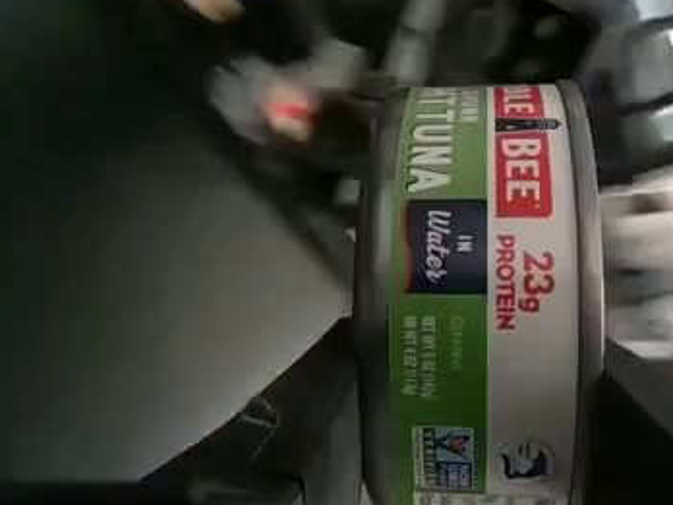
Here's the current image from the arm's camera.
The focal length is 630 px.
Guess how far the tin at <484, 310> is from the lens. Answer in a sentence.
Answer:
The tin at <484, 310> appears at a camera distance of 8.5 cm.
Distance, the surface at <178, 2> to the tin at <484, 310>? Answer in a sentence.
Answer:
The distance from the surface at <178, 2> to the tin at <484, 310> is 54.9 cm.
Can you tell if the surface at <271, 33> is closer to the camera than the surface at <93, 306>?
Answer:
No.
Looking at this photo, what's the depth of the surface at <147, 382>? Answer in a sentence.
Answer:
Looking through the camera, the surface at <147, 382> is about 44.3 cm away.
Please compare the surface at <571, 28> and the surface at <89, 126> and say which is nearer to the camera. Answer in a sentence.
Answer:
Weighing the surface at <571, 28> against the surface at <89, 126> for camera distance, the nearer is the surface at <571, 28>.
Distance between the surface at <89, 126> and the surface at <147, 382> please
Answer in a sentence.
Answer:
Going straight from the surface at <89, 126> to the surface at <147, 382> covers 18.3 cm.
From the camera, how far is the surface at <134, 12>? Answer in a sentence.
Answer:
The surface at <134, 12> is at a depth of 52.8 cm.
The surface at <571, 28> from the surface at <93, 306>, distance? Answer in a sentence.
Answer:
From the surface at <571, 28> to the surface at <93, 306> it is 32.9 cm.
